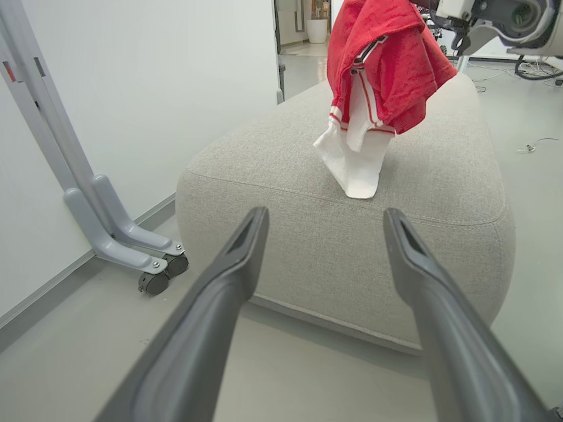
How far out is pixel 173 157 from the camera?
91.8 centimetres

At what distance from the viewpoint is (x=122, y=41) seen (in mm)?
702

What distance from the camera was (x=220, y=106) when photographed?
41.84 inches

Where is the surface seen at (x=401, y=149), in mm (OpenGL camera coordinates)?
(189, 97, -430)

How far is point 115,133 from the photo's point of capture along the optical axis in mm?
741

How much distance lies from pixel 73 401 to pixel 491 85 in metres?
2.880

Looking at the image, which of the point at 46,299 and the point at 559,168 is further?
the point at 559,168

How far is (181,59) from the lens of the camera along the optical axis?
2.841ft

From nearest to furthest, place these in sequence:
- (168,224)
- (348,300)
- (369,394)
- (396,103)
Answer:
1. (396,103)
2. (348,300)
3. (369,394)
4. (168,224)

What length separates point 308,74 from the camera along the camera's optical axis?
10.095 ft

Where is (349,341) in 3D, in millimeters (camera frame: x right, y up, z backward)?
(136, -259, -562)

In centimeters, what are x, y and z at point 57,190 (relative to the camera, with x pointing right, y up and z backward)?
(-47.4, 4.3, -65.4)

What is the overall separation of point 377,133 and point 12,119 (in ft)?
2.145

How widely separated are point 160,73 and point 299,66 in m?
3.027

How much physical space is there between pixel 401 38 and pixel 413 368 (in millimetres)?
532

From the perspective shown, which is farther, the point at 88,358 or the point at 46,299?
the point at 46,299

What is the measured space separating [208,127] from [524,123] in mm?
1630

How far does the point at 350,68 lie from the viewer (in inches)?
11.23

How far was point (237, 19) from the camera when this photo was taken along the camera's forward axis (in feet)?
3.413

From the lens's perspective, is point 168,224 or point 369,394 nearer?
point 369,394

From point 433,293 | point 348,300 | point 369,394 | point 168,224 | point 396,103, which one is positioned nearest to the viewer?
point 433,293

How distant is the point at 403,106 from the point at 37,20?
687 mm

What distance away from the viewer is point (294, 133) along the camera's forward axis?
0.513 metres
